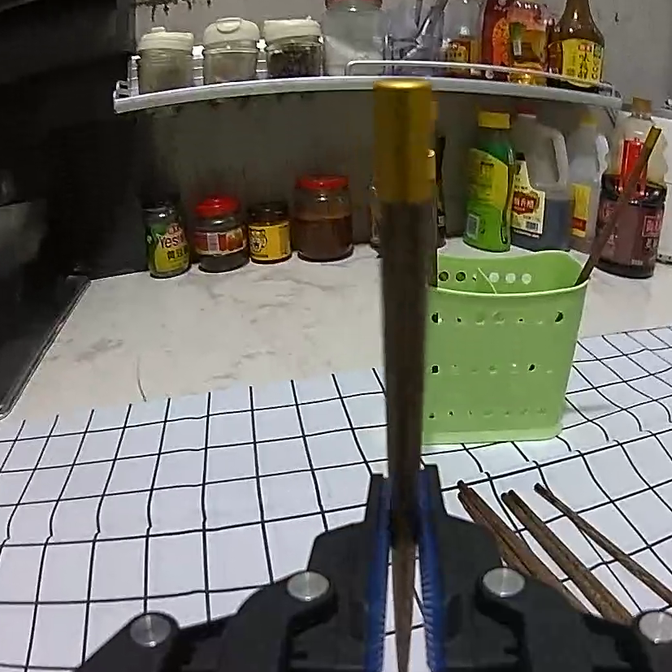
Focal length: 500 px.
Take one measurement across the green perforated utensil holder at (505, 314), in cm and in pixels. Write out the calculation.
Actual span ≈ 15.3 cm
Edge pixels: (501, 439), (508, 254)
Span in the image = sqrt((508 - 501)^2 + (439 - 254)^2) = 185 px
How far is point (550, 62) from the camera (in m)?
0.694
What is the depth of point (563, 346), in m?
0.354
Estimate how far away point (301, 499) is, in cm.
32.8
